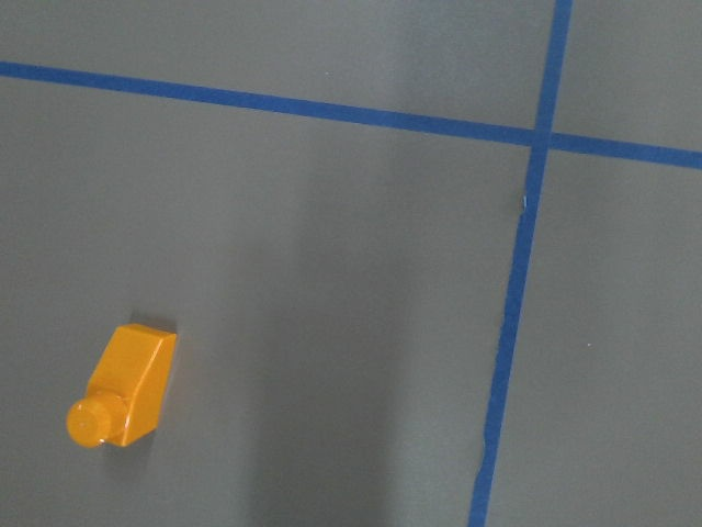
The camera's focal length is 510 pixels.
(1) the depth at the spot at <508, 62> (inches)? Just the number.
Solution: 12.2
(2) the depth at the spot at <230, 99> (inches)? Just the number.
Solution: 12.9
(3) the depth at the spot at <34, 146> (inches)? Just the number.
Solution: 13.5
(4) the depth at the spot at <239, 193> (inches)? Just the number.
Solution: 12.8
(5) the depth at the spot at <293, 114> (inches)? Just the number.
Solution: 12.7
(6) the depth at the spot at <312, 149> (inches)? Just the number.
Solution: 12.7
